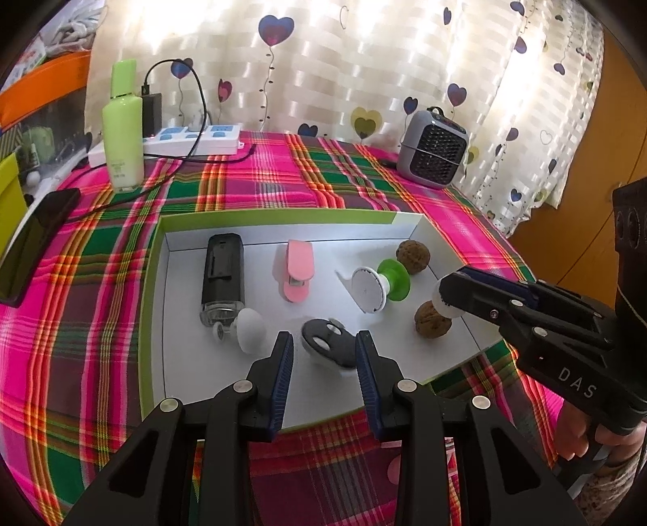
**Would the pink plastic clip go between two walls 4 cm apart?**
Yes.

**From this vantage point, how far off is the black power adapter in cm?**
22.4 cm.

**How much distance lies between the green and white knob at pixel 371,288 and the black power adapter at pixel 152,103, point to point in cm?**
37.5 cm.

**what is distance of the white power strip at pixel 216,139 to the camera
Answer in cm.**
28.6 cm.

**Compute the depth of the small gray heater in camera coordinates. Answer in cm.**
34.4 cm.

